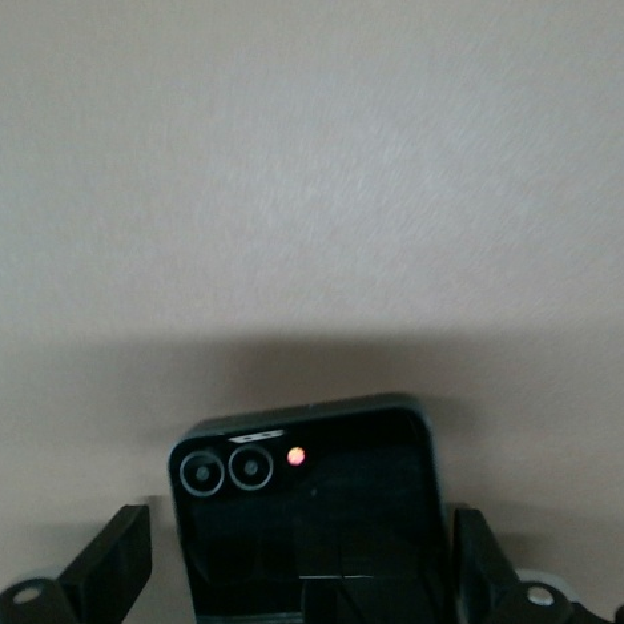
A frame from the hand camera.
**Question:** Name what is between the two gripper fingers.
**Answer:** A black phone with two lenses

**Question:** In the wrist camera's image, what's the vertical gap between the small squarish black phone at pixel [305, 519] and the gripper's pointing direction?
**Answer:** Up 1.5 centimeters.

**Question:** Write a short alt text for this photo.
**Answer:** Black dual-camera phone between gripper fingers, against a plain pale surface

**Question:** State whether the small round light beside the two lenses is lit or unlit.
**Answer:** Lit

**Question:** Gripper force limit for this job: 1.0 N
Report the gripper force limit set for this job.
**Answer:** The gripper force limit for this job is 1.0 N.

